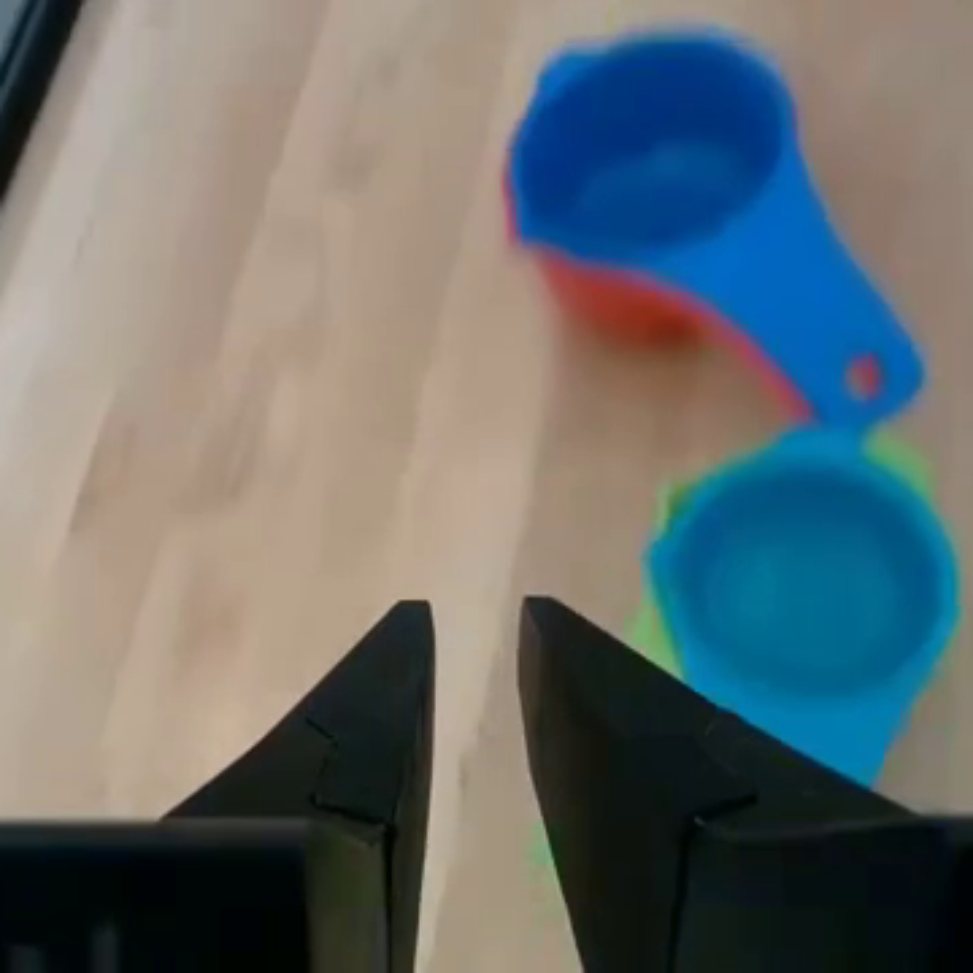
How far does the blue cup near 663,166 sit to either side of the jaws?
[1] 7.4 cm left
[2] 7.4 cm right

[2]

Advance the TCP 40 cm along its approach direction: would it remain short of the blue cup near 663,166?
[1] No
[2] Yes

[1]

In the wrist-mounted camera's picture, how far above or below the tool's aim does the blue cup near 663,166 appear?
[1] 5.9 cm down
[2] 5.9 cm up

[2]

